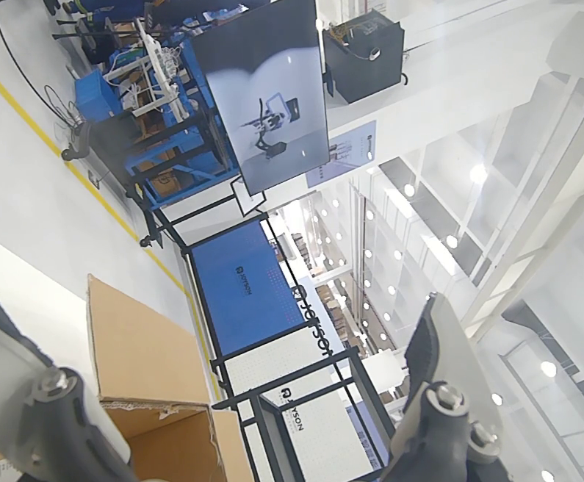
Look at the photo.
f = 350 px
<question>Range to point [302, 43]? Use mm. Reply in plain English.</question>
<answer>The range from the camera to point [302, 43] is 2480 millimetres.</answer>
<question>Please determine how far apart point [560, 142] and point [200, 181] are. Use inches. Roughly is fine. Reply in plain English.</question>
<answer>A string stretched from point [560, 142] to point [200, 181] would measure 242 inches.</answer>
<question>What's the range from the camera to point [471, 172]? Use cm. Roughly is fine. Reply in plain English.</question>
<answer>The estimated depth of point [471, 172] from the camera is 763 centimetres.</answer>
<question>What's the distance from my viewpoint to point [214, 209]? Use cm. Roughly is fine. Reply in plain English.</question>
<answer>The range from the camera to point [214, 209] is 391 centimetres.</answer>
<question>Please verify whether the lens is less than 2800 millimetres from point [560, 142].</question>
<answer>no</answer>
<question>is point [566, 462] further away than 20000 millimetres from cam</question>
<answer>no</answer>
